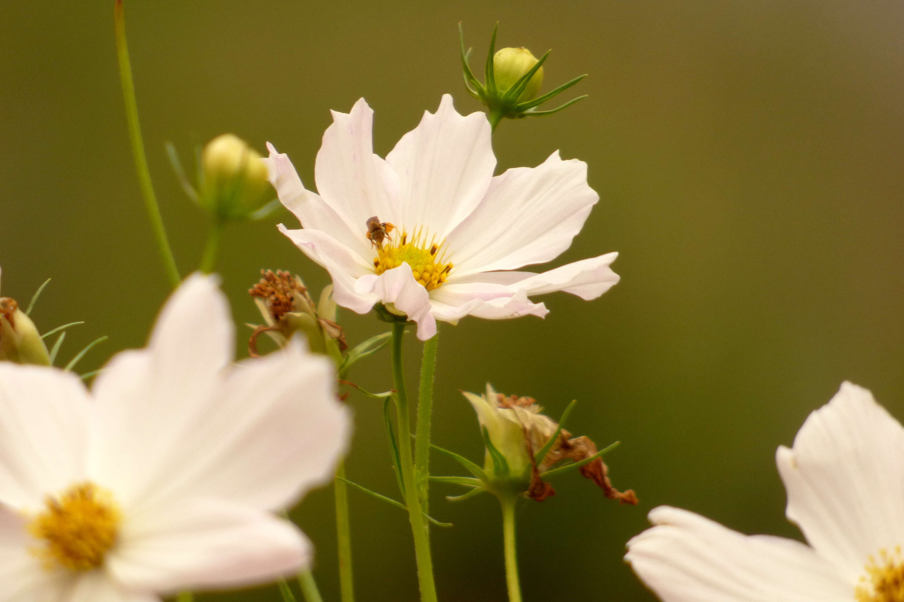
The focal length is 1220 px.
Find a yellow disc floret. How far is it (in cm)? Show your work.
Pixel: (76, 528)
Edges: (43, 561), (110, 494)
Size in the image = √((110 − 43)² + (561 − 494)²) = 95 px
True size ≈ 1.2 cm
Distance = focal length × true size ÷ size in the image = 1220 × 1.2 ÷ 95 = 15.4 cm
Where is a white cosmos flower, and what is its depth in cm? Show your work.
Pixel: (438, 219)
Edges: (273, 184), (615, 257)
Size in the image = √((615 − 273)² + (257 − 184)²) = 350 px
True size ≈ 7.5 cm
Distance = focal length × true size ÷ size in the image = 1220 × 7.5 ÷ 350 = 26.1 cm
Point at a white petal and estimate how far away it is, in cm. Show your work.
Pixel: (161, 392)
Edges: (116, 493), (215, 278)
Size in the image = √((215 − 116)² + (493 − 278)²) = 237 px
True size ≈ 3.1 cm
Distance = focal length × true size ÷ size in the image = 1220 × 3.1 ÷ 237 = 16.0 cm
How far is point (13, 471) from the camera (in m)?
0.164
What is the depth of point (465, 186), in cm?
26.6
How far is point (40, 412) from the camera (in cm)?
16.3
